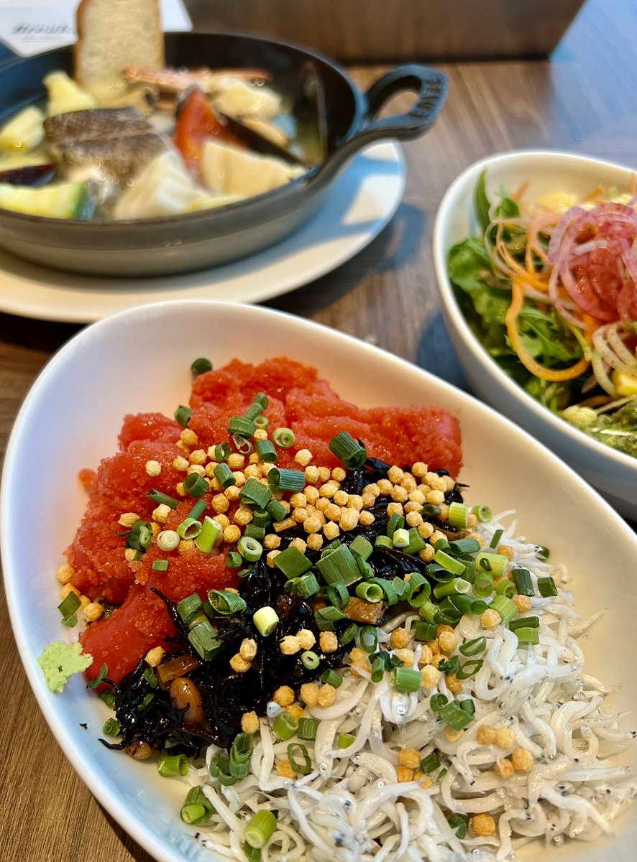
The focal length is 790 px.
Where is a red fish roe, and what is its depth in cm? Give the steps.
Location: (167, 475)
Edges: (73, 586), (433, 406)
Span in the image = √((433 − 73)² + (586 − 406)²) = 402 px
Physical span ≈ 11.6 cm
Distance = focal length × physical span ÷ span in the image = 790 × 11.6 ÷ 402 = 22.8 cm
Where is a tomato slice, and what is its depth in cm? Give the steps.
Location: (198, 128)
Edges: (197, 87), (198, 172)
Span in the image = √((198 − 197)² + (172 − 87)²) = 85 px
Physical span ≈ 4.1 cm
Distance = focal length × physical span ÷ span in the image = 790 × 4.1 ÷ 85 = 38.1 cm
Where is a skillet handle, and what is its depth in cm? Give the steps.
Location: (397, 121)
Edges: (314, 177), (443, 73)
Span in the image = √((443 − 314)² + (177 − 73)²) = 166 px
Physical span ≈ 6.5 cm
Distance = focal length × physical span ÷ span in the image = 790 × 6.5 ÷ 166 = 30.9 cm
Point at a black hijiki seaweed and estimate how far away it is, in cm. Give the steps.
Location: (269, 654)
Edges: (108, 747), (446, 473)
Span in the image = √((446 − 108)² + (747 − 473)²) = 435 px
Physical span ≈ 11.0 cm
Distance = focal length × physical span ÷ span in the image = 790 × 11.0 ÷ 435 = 20.0 cm
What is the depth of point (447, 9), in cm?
45.6
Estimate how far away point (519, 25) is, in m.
0.462
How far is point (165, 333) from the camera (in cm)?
26.6
